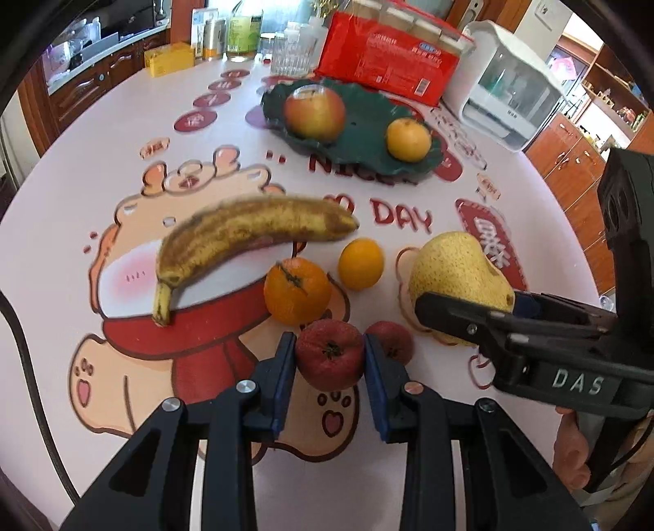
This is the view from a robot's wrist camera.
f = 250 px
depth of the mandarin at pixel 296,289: 13.3 centimetres
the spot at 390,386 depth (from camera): 7.8 centimetres
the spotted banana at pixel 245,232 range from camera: 15.0 centimetres
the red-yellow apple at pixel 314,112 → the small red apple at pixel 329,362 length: 21.5 centimetres
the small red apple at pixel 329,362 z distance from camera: 10.3 centimetres
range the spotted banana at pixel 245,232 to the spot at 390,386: 12.1 centimetres
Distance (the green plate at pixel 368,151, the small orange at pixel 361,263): 17.0 centimetres
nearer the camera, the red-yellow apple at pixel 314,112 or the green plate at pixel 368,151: The red-yellow apple
